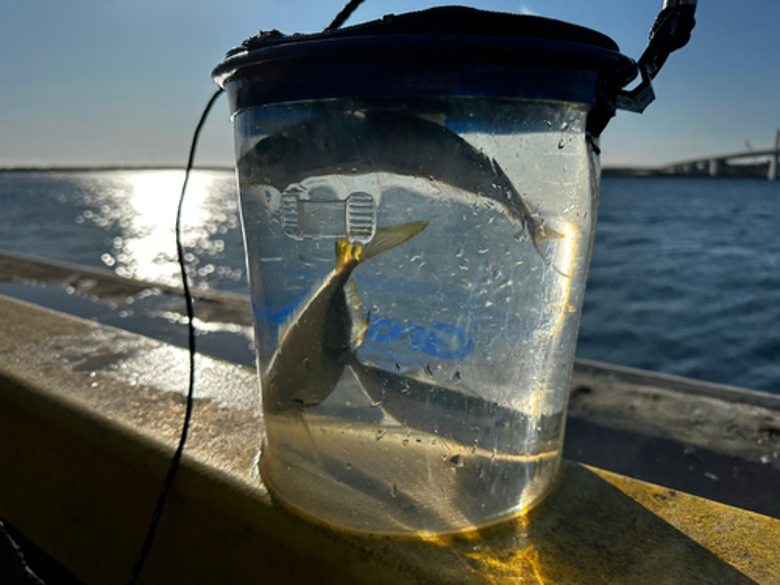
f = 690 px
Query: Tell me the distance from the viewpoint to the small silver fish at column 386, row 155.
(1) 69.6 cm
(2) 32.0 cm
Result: (2)
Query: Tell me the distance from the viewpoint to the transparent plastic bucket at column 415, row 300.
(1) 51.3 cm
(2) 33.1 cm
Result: (2)
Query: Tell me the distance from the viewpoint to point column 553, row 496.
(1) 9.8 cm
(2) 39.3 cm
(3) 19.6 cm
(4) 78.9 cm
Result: (2)
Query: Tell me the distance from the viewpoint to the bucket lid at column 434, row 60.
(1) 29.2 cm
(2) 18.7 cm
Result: (1)
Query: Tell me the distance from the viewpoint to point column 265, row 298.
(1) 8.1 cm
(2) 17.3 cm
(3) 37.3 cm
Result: (3)
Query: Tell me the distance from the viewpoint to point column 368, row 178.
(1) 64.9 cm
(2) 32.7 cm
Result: (2)
